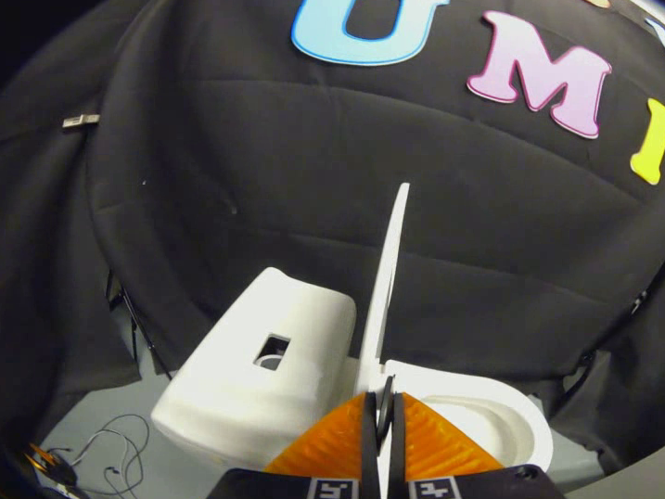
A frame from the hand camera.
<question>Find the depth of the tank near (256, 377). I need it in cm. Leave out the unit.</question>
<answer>33.6</answer>
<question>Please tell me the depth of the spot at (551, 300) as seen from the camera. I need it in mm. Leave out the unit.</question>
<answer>742</answer>
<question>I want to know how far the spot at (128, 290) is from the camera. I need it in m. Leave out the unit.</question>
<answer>0.845</answer>
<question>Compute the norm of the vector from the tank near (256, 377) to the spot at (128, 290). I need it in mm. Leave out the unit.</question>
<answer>784</answer>
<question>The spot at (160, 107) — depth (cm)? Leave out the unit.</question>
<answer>61.9</answer>
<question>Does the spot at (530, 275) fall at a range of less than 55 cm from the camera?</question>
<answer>No.</answer>
